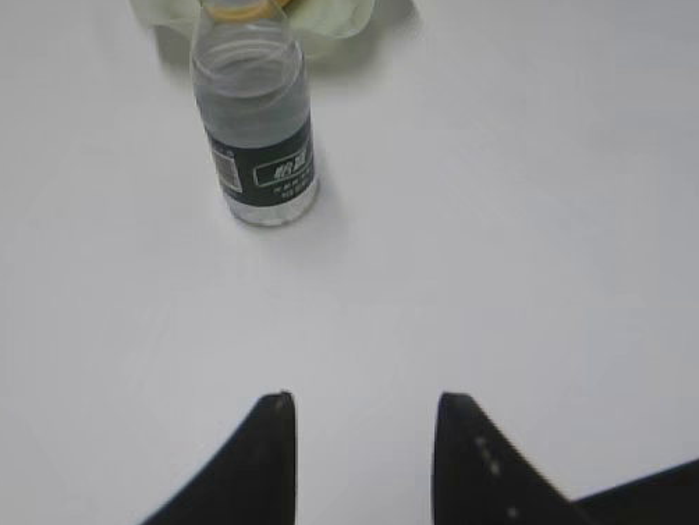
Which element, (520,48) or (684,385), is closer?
(684,385)

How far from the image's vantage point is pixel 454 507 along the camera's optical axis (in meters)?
0.10

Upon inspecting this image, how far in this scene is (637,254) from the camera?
40.0 centimetres

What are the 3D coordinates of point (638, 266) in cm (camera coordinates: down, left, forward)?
(0.2, -16.6, 39.5)

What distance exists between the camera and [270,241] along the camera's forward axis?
0.41 m

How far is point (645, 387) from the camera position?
35.6cm

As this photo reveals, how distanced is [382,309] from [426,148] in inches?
4.89

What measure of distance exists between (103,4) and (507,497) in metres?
0.55

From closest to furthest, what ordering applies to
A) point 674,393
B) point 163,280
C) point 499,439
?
point 499,439
point 674,393
point 163,280

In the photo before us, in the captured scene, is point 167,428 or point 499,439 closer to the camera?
point 499,439

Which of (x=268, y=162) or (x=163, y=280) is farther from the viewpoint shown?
(x=163, y=280)

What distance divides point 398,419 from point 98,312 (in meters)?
0.18

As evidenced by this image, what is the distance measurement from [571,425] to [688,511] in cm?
6.2

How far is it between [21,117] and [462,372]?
1.121 feet

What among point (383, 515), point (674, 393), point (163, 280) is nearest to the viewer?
point (383, 515)

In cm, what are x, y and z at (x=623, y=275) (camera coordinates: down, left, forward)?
(0.7, -15.6, 39.3)

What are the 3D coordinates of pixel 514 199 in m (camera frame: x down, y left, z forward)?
(-0.039, -0.102, 0.424)

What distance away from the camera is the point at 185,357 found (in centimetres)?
37.1

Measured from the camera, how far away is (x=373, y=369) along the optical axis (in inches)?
14.36

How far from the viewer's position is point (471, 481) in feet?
0.29

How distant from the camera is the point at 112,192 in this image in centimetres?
43.4

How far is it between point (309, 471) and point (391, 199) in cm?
17.4

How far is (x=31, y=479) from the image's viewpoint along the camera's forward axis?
33.7cm
